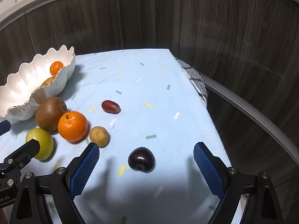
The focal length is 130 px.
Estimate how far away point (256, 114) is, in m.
0.259
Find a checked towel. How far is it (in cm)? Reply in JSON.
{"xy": [194, 80], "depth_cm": 26.3}
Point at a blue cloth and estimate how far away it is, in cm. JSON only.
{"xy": [154, 80], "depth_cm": 26.2}
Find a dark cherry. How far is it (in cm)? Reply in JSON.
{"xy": [142, 159], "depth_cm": 12.7}
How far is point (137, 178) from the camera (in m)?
0.132
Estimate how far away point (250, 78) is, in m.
0.239
